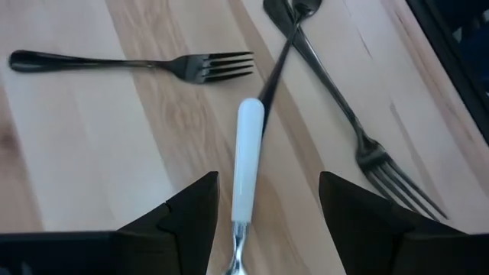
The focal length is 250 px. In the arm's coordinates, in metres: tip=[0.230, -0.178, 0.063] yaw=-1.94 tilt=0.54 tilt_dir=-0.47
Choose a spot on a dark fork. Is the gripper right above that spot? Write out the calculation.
Dark fork: at (199, 69)
Going straight down, the gripper lands at: (256, 184)
Gap right in the picture ≈ -0.041 m
Gap up in the picture ≈ 0.085 m
Picture right, in the arm's axes = (cos(yaw), sin(yaw)) = (cos(-1.94), sin(-1.94)) = (-0.361, -0.933)
Picture up, in the arm's axes = (-sin(yaw), cos(yaw)) = (0.933, -0.361)
Move = gap right × picture right + gap up × picture up = -0.041 × (-0.361, -0.933) + 0.085 × (0.933, -0.361) = (0.094, 0.008) m
New position = tip + move = (0.230, -0.178) + (0.094, 0.008) = (0.324, -0.170) m
Length of the move = √(0.094² + 0.008²) = 0.094 m
Lined up (within 0.02 m)? 0.094 ≥ 0.02, so no
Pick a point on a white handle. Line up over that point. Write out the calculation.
White handle: at (252, 110)
Going straight down, the gripper lands at: (256, 184)
Gap right in the picture ≈ -0.003 m
Gap up in the picture ≈ 0.051 m
Picture right, in the arm's axes = (cos(yaw), sin(yaw)) = (cos(-1.94), sin(-1.94)) = (-0.361, -0.933)
Picture up, in the arm's axes = (-sin(yaw), cos(yaw)) = (0.933, -0.361)
Move = gap right × picture right + gap up × picture up = -0.003 × (-0.361, -0.933) + 0.051 × (0.933, -0.361) = (0.049, -0.016) m
New position = tip + move = (0.230, -0.178) + (0.049, -0.016) = (0.279, -0.194) m
Length of the move = √(0.049² + (-0.016)²) = 0.052 m
Lined up already (within 0.02 m)? 0.052 ≥ 0.02, so no
